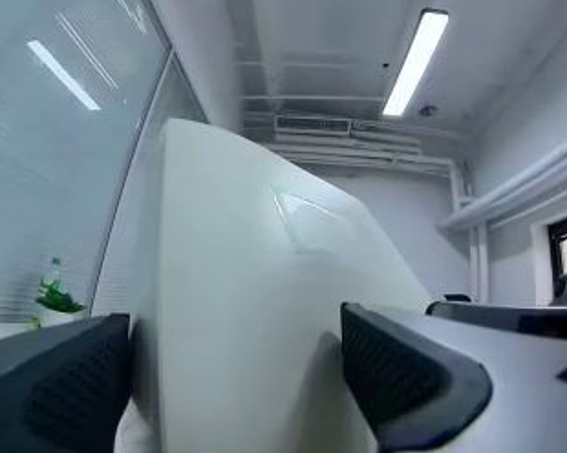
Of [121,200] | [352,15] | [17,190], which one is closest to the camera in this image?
[17,190]

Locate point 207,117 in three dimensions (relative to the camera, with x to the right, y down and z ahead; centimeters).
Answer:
(-60.8, -88.2, 206.2)

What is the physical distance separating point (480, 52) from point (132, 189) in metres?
3.11

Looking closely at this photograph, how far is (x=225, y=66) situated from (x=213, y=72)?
1.267 feet

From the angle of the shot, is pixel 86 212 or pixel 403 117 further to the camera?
pixel 403 117

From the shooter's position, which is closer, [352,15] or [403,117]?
[352,15]

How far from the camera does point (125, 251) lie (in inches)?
48.18

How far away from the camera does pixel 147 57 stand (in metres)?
1.12

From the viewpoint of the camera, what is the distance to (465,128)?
124.06 inches

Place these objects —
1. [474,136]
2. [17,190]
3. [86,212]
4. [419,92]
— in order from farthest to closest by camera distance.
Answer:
[474,136]
[419,92]
[86,212]
[17,190]

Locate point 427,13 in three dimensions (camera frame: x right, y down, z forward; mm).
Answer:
(990, -1291, 1384)

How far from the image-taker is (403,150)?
316.3cm

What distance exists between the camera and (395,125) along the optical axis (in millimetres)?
3211

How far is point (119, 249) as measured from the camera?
117.6 cm

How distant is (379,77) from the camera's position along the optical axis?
2.70 meters

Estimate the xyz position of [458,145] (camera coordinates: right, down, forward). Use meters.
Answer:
(2.304, -0.954, 3.293)

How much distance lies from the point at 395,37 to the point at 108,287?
9.739 ft

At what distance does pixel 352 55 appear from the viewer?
2.44 m

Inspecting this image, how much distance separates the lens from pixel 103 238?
3.468 feet

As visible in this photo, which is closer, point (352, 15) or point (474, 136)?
point (352, 15)

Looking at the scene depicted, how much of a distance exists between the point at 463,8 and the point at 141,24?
8.050 feet

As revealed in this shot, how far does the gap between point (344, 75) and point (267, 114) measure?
3.420ft

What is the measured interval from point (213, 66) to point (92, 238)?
1736 millimetres
